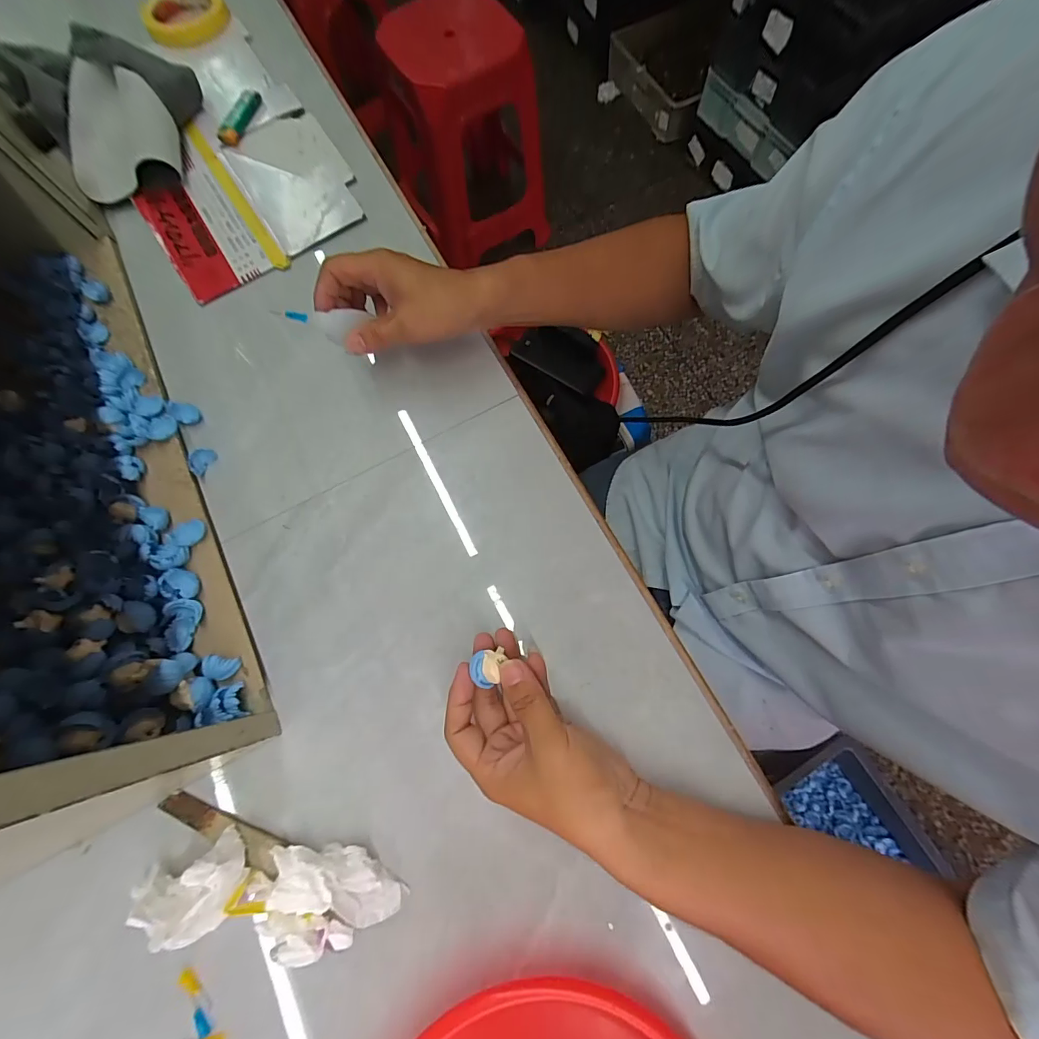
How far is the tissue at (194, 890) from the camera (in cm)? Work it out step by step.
Edge pixels: (126, 923), (245, 858)
Physical span ≈ 9.8 cm
Span in the image = √((245 - 126)² + (923 - 858)²) = 136 px
Focal length ≈ 440 px
Distance = focal length · physical span / span in the image = 440 · 9.8 / 136 = 31.7 cm
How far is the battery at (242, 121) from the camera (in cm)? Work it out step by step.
Edge pixels: (257, 91), (223, 144)
Physical span ≈ 7.6 cm
Span in the image = √((257 - 223)² + (144 - 91)²) = 63 px
Distance = focal length · physical span / span in the image = 440 · 7.6 / 63 = 53.1 cm
